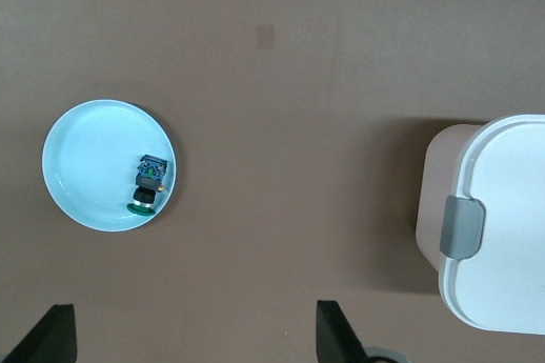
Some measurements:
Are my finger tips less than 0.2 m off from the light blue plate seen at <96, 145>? no
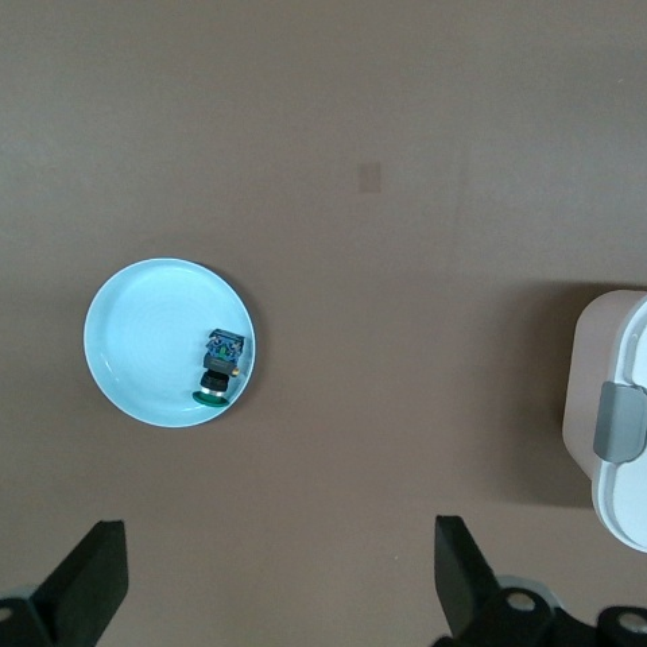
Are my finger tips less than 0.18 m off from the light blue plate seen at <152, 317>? no
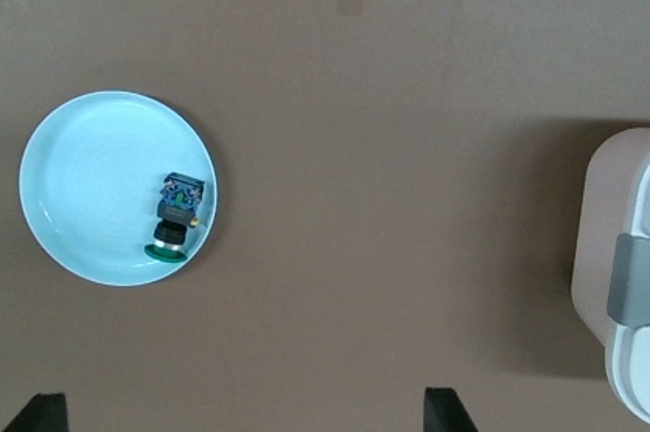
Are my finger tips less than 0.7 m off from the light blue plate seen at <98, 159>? yes
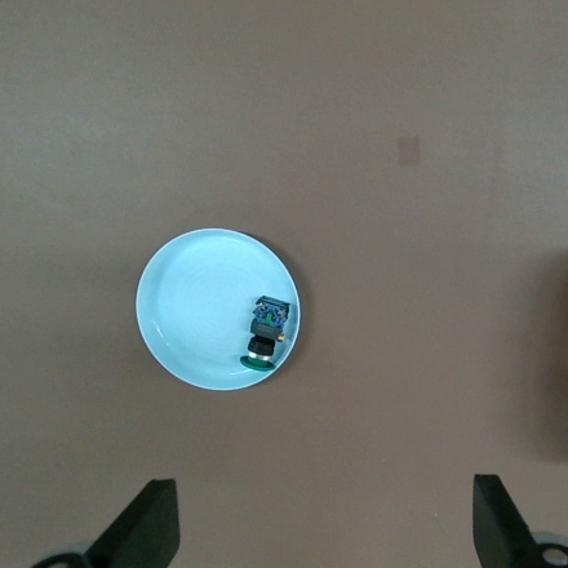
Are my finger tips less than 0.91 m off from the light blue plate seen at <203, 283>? yes
